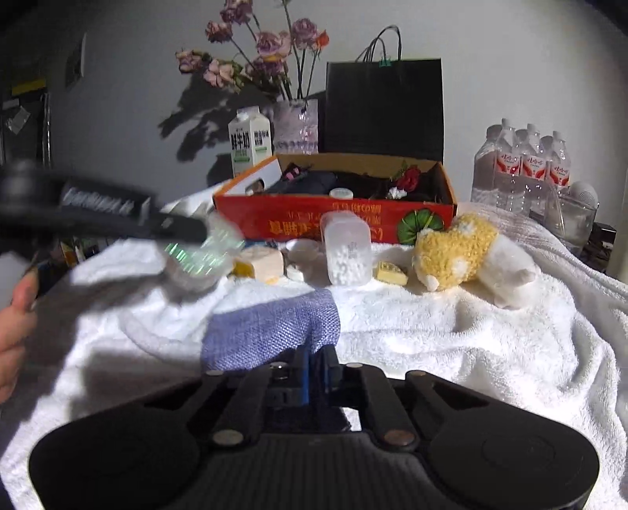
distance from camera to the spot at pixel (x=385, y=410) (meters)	0.07
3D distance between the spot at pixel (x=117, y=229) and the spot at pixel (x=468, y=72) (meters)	0.70
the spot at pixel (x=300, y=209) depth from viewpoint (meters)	0.36
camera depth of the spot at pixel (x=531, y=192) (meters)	0.48
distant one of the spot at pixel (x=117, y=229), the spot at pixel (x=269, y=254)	spot at pixel (x=269, y=254)
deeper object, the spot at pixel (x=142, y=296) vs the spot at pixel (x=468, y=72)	spot at pixel (x=468, y=72)
